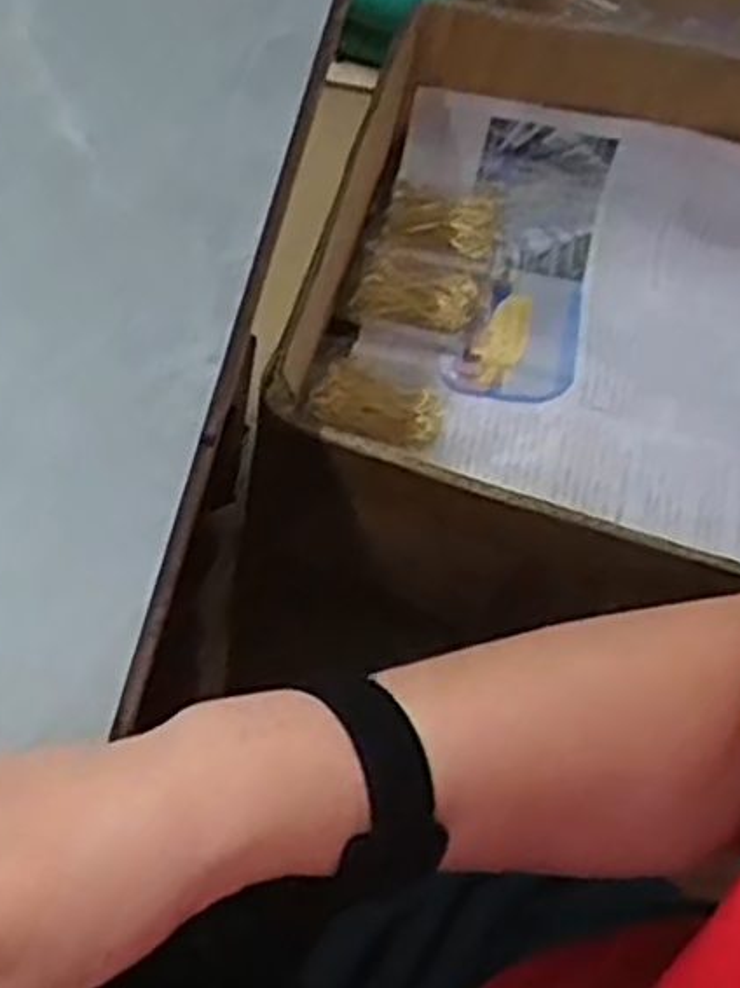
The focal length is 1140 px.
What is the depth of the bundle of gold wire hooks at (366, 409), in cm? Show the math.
Opposite edges: (315, 384), (441, 432)
Real size ≈ 7.8 cm
Apparent size = √((441 - 315)² + (432 - 384)²) = 135 px
Distance from the camera = focal length · real size / apparent size = 1140 · 7.8 / 135 = 65.9 cm
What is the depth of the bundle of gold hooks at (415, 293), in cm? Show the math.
Opposite edges: (357, 281), (482, 302)
Real size ≈ 7.9 cm
Apparent size = √((482 - 357)² + (302 - 281)²) = 127 px
Distance from the camera = focal length · real size / apparent size = 1140 · 7.9 / 127 = 70.9 cm
